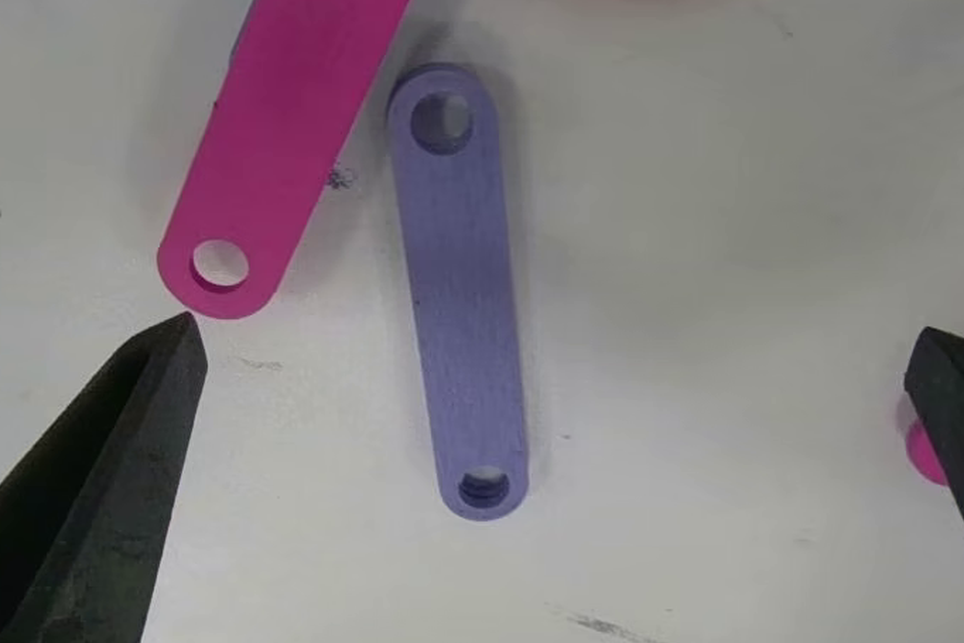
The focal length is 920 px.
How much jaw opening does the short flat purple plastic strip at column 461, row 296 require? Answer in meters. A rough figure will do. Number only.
0.02
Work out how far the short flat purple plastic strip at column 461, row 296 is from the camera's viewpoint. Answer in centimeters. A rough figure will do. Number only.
16
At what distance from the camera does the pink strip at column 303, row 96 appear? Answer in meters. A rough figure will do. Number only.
0.14
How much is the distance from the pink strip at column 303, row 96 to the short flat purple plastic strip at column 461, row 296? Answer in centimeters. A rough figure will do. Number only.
4
